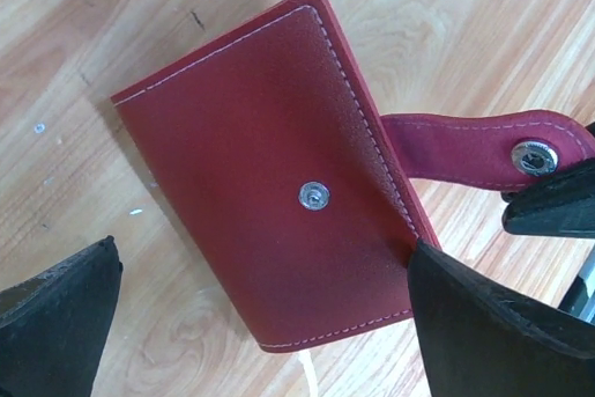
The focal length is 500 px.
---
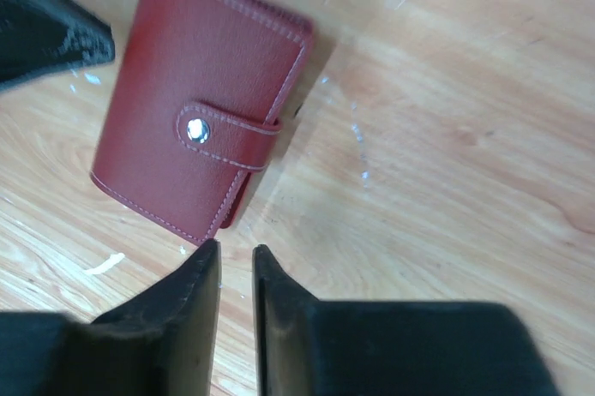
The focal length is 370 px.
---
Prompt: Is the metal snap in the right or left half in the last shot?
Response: Left

